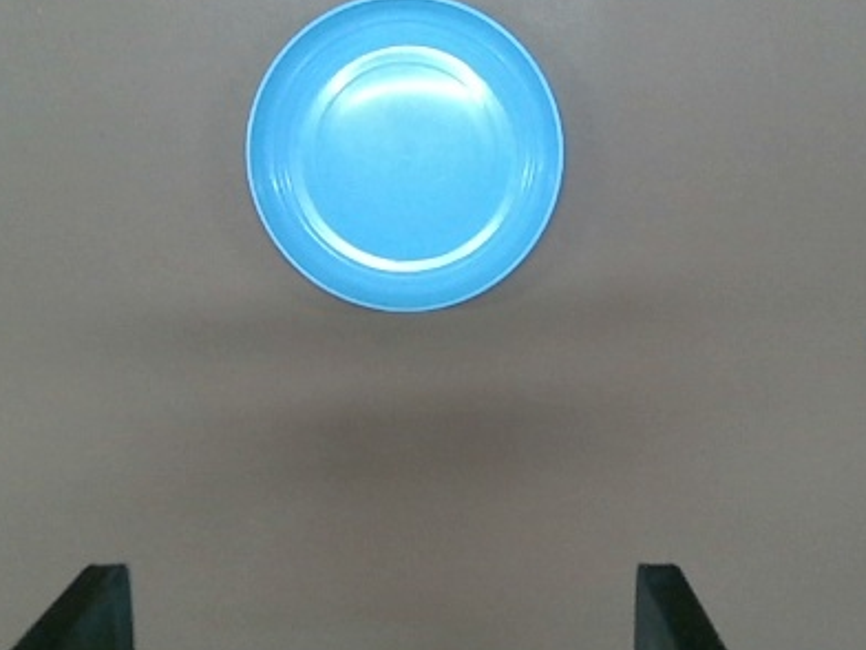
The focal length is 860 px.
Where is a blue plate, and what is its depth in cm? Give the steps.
Pixel: (405, 151)
Edges: (246, 153), (564, 153)
Apparent span = 564 - 246 = 318 px
Physical span: about 19.9 cm
Distance = focal length * physical span / apparent span = 860 * 19.9 / 318 = 53.8 cm
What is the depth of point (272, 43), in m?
0.55
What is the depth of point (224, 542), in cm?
59.4
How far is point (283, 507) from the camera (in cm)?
59.0
